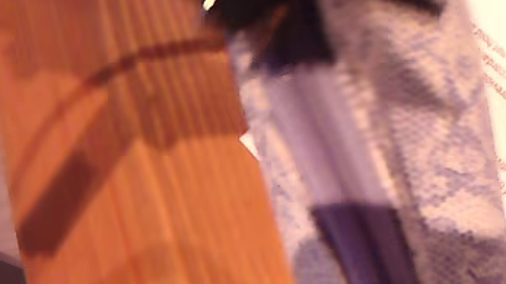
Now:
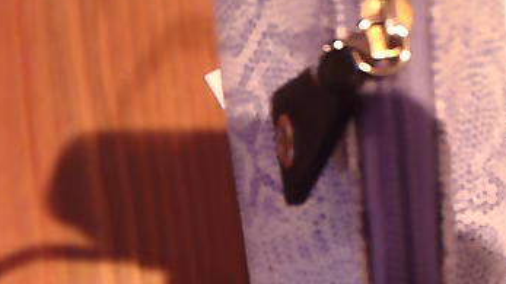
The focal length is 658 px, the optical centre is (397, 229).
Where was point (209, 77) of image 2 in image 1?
[242, 139]
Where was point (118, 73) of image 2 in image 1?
[173, 158]
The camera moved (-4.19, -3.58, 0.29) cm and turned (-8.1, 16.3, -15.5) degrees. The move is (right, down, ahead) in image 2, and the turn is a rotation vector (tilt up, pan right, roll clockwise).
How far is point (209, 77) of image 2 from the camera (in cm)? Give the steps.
In image 1: (242, 139)
Lens distortion: small
Corrected for the turn = (242, 139) rotated by (8.1, -16.3, 15.5) degrees = (66, -46)
Parallax in x = 66 - 209 = -143 px
Pixels from centre = 66 - 397 = -331 px
Depth = (focal length × move right - pixels from centre × move ahead) / parallax = (658 × (-4.19) - (-331) × 0.29) / (-143) = (-2757.02 - (-95.99)) / (-143) = -2661.03 / (-143) = 18.6 cm
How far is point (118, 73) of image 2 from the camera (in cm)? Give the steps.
In image 1: (173, 158)
Lens distortion: small
Corrected for the turn = (173, 158) rotated by (8.1, -16.3, 15.5) degrees = (-28, -54)
Parallax in x = -28 - 118 = -146 px
Pixels from centre = -28 - 397 = -425 px
Depth = (focal length × move right - pixels from centre × move ahead) / parallax = (658 × (-4.19) - (-425) × 0.29) / (-146) = (-2757.02 - (-123.25)) / (-146) = -2633.77 / (-146) = 18.0 cm
